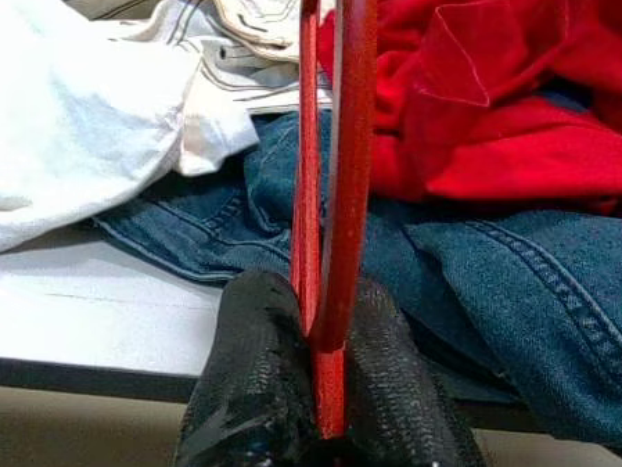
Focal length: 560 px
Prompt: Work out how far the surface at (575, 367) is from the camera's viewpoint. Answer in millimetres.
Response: 178 millimetres

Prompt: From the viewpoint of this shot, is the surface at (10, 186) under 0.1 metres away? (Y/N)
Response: N

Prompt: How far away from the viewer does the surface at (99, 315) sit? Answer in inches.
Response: 8.9 inches

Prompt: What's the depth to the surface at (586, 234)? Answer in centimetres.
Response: 20.1 centimetres

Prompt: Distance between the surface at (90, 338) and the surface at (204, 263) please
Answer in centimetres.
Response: 6.4 centimetres

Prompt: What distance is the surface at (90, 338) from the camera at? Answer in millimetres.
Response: 214 millimetres

